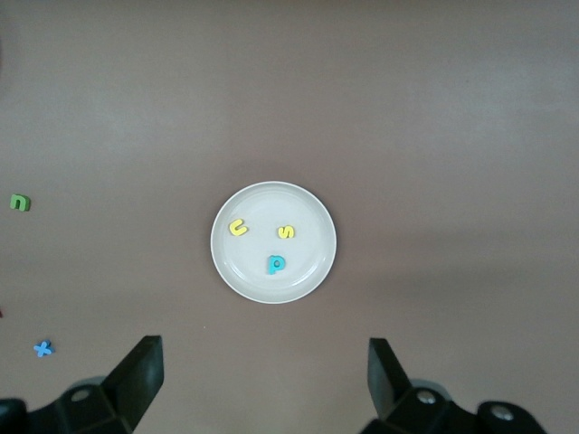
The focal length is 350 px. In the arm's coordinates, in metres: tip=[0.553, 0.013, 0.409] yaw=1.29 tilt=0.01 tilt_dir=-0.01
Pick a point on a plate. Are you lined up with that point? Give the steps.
Plate: at (274, 231)
Going straight down, the gripper lands at: (281, 223)
Error right in the picture ≈ -0.011 m
Error up in the picture ≈ -0.012 m
Picture right, in the arm's axes = (cos(yaw), sin(yaw)) = (cos(1.29), sin(1.29)) = (0.277, 0.961)
Picture up, in the arm's axes = (-sin(yaw), cos(yaw)) = (-0.961, 0.277)
Move = error right * picture right + error up * picture up = -0.011 * (0.277, 0.961) + (-0.012) * (-0.961, 0.277) = (0.008, -0.014) m
New position = tip + move = (0.553, 0.013) + (0.008, -0.014) = (0.561, -0.001) m
Distance to move = sqrt(0.008^2 + (-0.014)^2) = 0.016 m
Lined up (within 0.02 m)? 0.016 < 0.02, so yes
